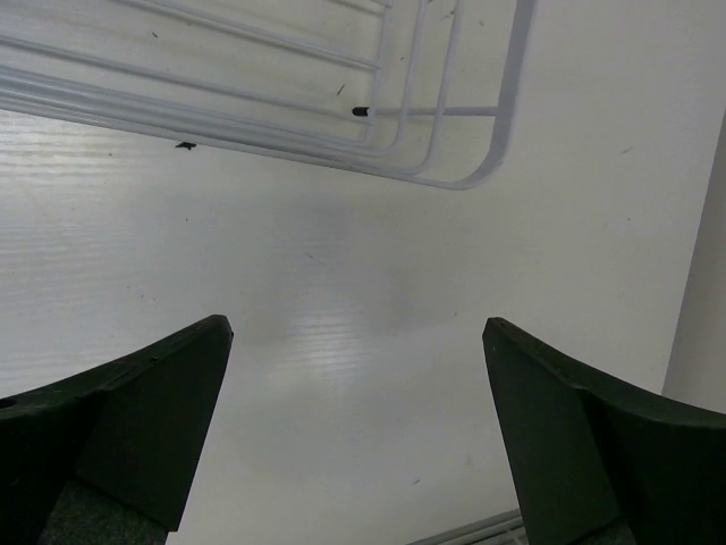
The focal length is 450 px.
Of the two, point (236, 352) and point (644, 472), the farther is point (236, 352).
Of the two, point (126, 267) and point (177, 370), the farther is point (126, 267).
Of the two, point (702, 349) and point (599, 483), the farther is point (702, 349).
Point (32, 170) appears at a camera distance of 0.204 m.
Point (644, 472) lies at a distance from point (599, 483) of about 0.015 m.
